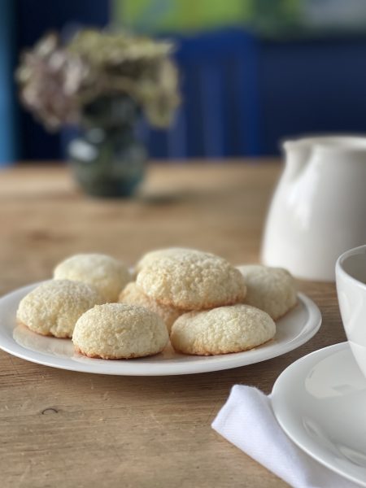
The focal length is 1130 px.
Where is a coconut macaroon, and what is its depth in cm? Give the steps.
Position in the image: (192, 281)
Edges: (137, 277), (245, 285)
Apparent span = sqrt((245 - 137)^2 + (285 - 277)^2) = 108 px
Real span ≈ 5.8 cm
Depth = focal length * real span / apparent span = 1130 * 5.8 / 108 = 60.7 cm
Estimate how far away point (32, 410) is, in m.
0.553
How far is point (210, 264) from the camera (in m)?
0.616
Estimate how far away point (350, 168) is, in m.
0.766
